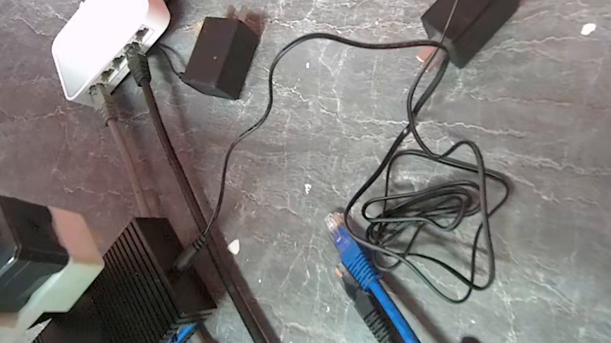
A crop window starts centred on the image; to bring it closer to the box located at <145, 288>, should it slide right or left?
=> Left.
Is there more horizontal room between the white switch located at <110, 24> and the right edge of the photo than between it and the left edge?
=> Yes.
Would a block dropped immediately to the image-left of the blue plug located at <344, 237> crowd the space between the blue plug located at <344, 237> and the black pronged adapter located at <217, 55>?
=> Yes.
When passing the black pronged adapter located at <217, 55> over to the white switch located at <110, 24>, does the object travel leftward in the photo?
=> Yes.
